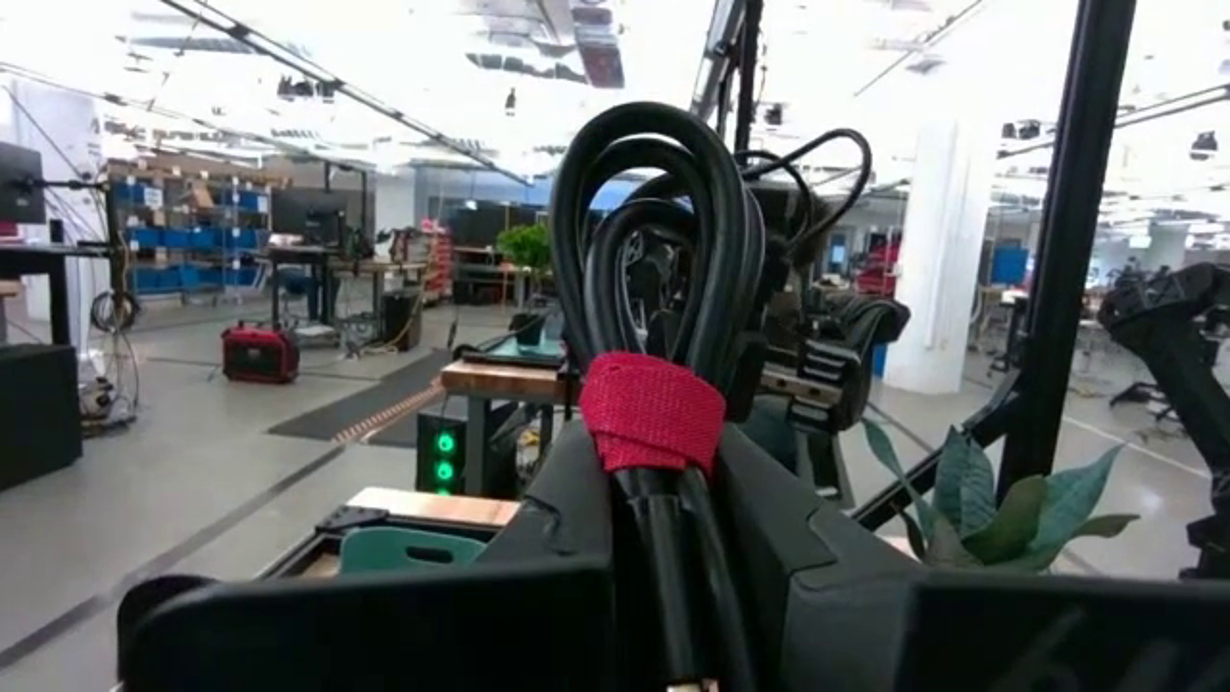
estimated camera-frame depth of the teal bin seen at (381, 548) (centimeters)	56.6
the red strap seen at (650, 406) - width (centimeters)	2.2
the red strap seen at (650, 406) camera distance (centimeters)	9.4
